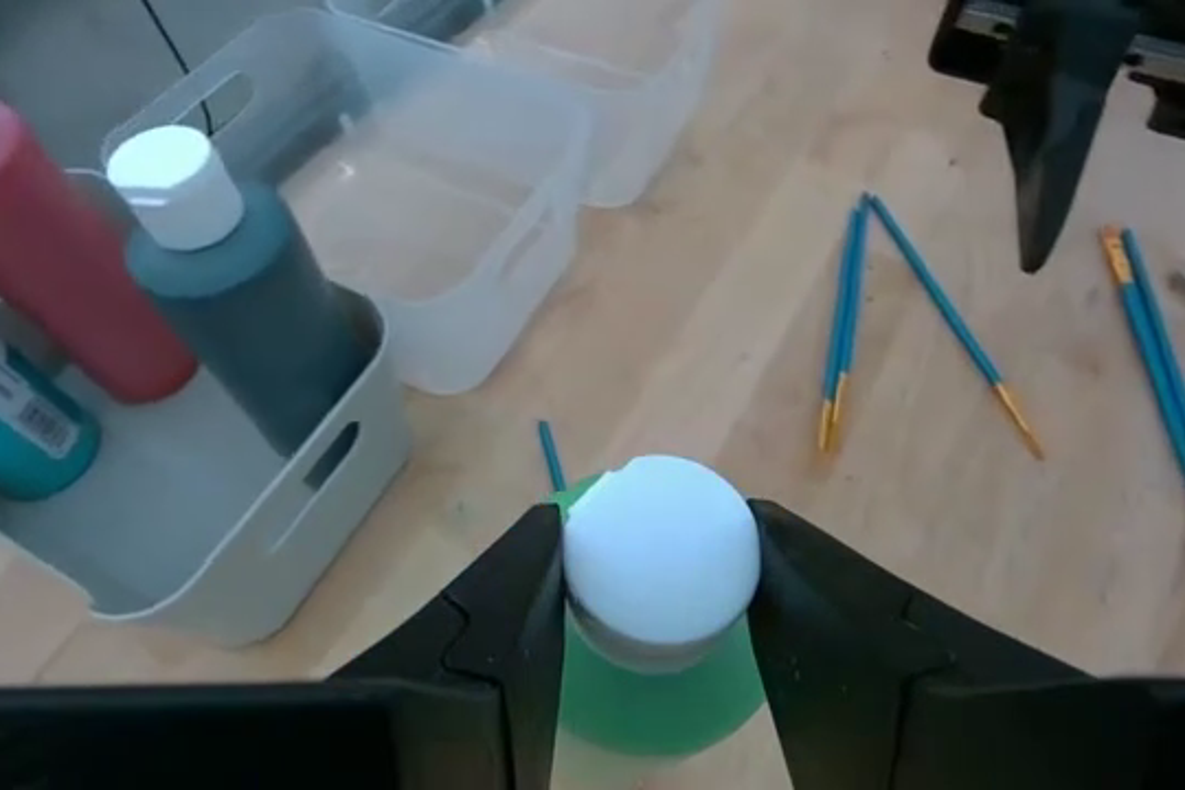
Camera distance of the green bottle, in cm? Approximately 10.7 centimetres
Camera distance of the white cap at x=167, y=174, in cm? Approximately 18.5 centimetres
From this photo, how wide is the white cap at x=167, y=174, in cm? Approximately 2.6 centimetres
